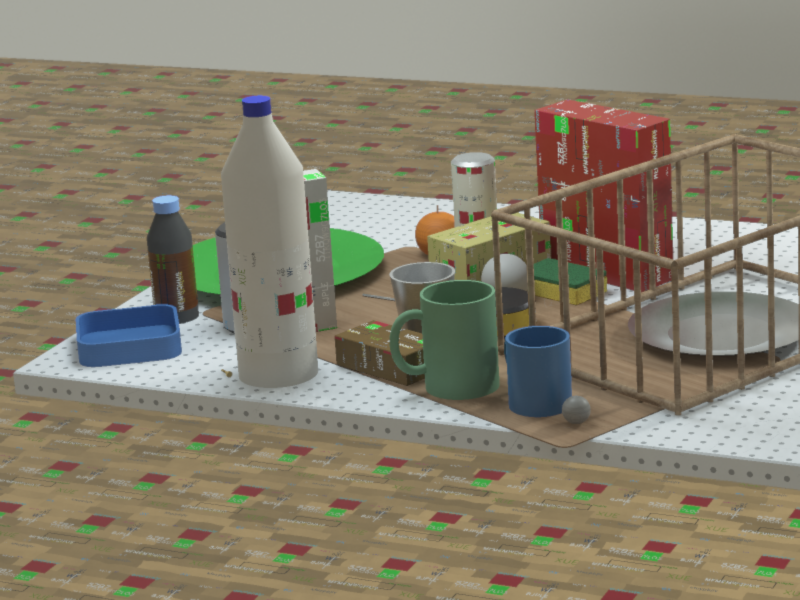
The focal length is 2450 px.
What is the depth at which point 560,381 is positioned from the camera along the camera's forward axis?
251.8 centimetres

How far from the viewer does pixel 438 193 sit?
6.549 m

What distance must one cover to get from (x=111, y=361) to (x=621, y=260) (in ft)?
1.935

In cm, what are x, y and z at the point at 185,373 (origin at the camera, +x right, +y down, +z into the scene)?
(-23.8, 8.1, 271.2)

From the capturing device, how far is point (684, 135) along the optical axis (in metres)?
6.940

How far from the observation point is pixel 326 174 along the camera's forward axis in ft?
22.264

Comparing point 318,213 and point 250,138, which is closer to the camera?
point 250,138

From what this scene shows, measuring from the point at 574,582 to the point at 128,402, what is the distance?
1735 mm

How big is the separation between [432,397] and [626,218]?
1.318 feet

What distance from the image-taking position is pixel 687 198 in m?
6.370

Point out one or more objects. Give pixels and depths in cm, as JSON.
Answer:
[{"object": "ball", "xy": [576, 409], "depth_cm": 248.3}, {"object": "bottle", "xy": [172, 260], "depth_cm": 284.3}]

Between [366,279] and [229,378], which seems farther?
[366,279]

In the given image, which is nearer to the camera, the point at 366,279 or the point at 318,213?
the point at 318,213

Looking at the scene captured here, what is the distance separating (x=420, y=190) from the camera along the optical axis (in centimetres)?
658.5

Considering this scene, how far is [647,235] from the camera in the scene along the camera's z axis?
2.858 m

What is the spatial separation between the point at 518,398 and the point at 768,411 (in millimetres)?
256

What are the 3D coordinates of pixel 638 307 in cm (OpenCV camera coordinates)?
(24.4, 0.8, 250.9)

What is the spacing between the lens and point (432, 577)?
4.330 meters
